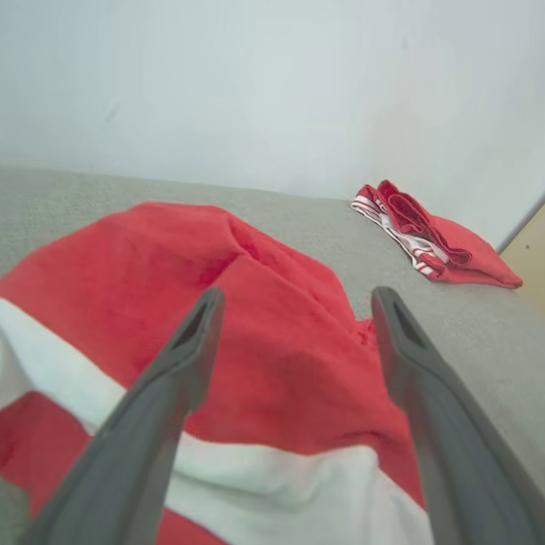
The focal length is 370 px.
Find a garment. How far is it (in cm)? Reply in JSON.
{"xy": [453, 256], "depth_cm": 41.9}
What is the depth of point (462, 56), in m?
0.619
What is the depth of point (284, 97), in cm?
52.3
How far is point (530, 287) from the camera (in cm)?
103.0
